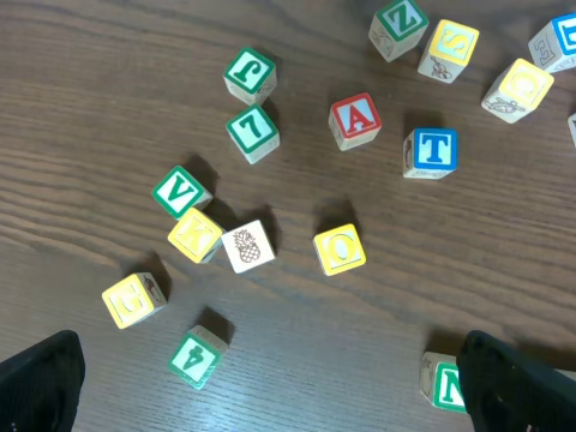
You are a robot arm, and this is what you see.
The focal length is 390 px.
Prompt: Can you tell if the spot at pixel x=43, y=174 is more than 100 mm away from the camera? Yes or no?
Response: Yes

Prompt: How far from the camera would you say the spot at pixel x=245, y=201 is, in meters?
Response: 0.313 m

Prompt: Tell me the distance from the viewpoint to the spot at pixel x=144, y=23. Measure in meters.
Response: 0.335 m

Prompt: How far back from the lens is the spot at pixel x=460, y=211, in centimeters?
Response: 30.8 cm

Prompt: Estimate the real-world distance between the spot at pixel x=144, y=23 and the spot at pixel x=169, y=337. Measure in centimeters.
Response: 26.9 cm

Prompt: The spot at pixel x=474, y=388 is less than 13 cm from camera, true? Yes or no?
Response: Yes

